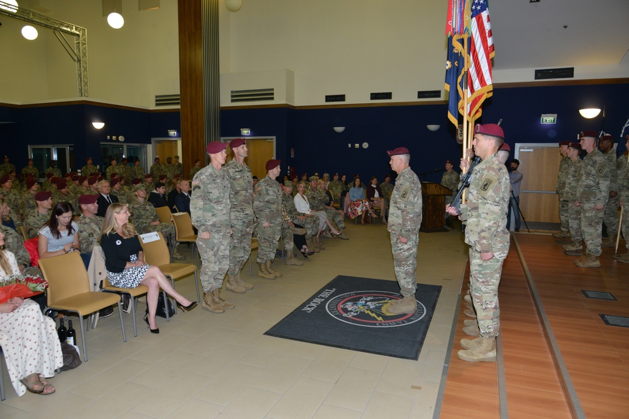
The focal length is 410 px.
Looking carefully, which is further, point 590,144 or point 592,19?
point 592,19

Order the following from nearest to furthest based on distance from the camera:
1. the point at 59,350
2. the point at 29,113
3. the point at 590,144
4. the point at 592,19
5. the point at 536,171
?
the point at 59,350, the point at 590,144, the point at 592,19, the point at 536,171, the point at 29,113

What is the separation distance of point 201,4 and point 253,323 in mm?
8435

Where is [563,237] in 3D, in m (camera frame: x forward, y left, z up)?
(7.71, -4.70, -0.52)

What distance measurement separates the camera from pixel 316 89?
13.8m

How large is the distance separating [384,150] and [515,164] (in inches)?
172

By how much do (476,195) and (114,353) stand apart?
3.38 m

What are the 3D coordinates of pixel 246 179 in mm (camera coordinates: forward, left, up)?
(5227, 873, 386)

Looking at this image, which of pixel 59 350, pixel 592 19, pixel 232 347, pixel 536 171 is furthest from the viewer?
pixel 536 171

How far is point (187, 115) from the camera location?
397 inches

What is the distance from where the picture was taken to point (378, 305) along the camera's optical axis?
473 centimetres

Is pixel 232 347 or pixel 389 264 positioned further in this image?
pixel 389 264

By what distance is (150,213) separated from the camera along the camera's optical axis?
6.66 metres

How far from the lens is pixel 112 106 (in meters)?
14.2

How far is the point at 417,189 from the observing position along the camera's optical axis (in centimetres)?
426

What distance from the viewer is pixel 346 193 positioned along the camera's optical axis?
1173 cm

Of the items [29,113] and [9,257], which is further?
[29,113]

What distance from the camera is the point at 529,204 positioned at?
10625 mm

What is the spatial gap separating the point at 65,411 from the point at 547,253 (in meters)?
6.73

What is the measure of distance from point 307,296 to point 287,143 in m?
9.39

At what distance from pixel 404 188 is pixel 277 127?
1017 centimetres

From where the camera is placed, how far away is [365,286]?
17.9 feet

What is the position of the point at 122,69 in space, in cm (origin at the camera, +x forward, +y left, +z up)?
(1576, 738, 541)
